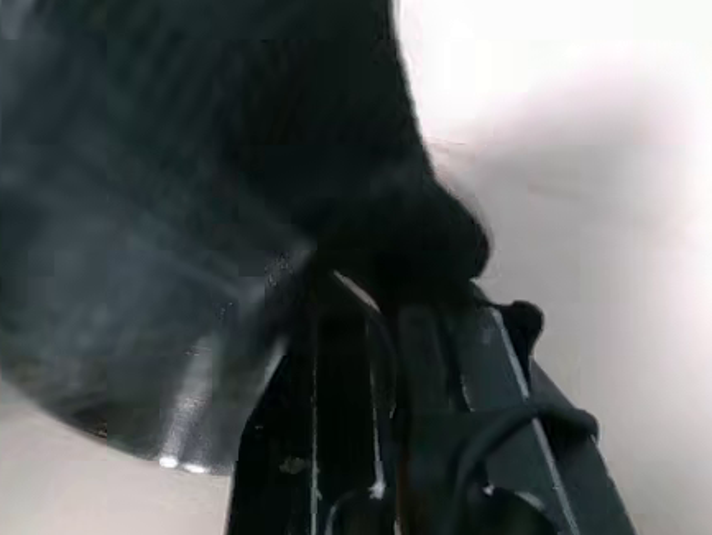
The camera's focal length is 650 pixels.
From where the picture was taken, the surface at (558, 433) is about 7cm away.
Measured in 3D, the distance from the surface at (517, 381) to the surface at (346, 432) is 2cm.
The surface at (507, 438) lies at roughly 6cm from the camera.
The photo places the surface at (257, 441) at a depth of 7cm.
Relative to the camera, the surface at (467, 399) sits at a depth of 7cm.
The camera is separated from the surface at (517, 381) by 7cm.
